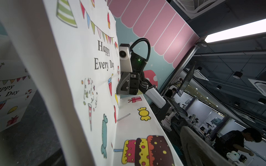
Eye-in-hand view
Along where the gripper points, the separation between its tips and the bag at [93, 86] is 1.3 centimeters.
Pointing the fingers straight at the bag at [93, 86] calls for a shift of 3.8 centimeters to the left and 4.5 centimeters up.
